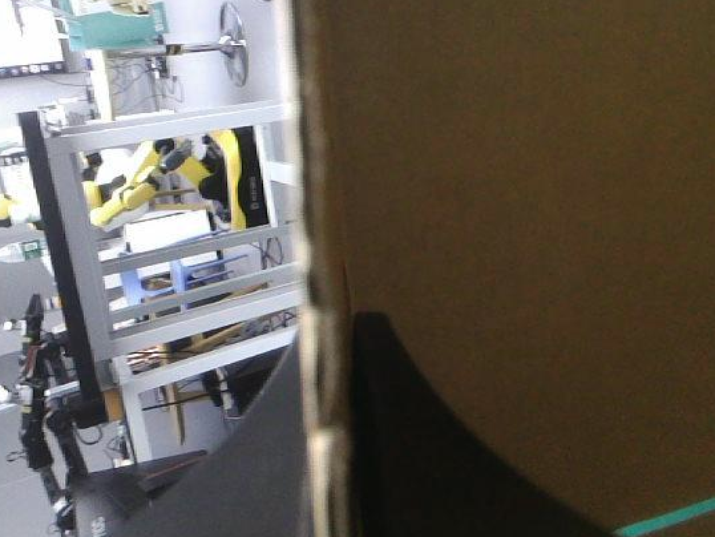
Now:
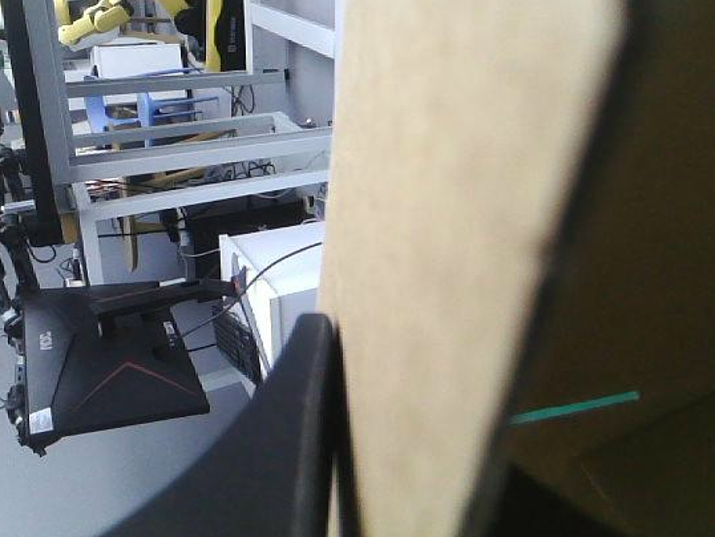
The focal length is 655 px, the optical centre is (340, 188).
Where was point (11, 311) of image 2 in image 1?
[62, 501]
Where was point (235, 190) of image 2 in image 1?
[274, 342]
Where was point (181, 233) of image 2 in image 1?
[224, 395]
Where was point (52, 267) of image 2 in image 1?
[99, 448]
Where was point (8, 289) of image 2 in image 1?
[57, 477]
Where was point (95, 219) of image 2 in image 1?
[138, 392]
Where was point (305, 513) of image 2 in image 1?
on the gripper
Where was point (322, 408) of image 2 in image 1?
on the gripper
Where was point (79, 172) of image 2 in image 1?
[119, 345]
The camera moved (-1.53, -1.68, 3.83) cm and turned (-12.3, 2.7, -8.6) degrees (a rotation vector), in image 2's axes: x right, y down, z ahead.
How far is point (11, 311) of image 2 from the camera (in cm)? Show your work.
In image 1: (62, 501)
Lens distortion: small
Corrected for the turn = (62, 501) rotated by (12.3, -2.7, 8.6) degrees = (13, 304)
Shift in y = 304 - 311 = -7 px, too small to triangulate
Estimated depth ~ 183.9 cm
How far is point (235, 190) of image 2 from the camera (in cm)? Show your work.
In image 1: (274, 342)
Lens distortion: small
Corrected for the turn = (274, 342) rotated by (12.3, -2.7, 8.6) degrees = (233, 186)
Shift in y = 186 - 190 = -4 px, too small to triangulate
Estimated depth ~ 198.0 cm
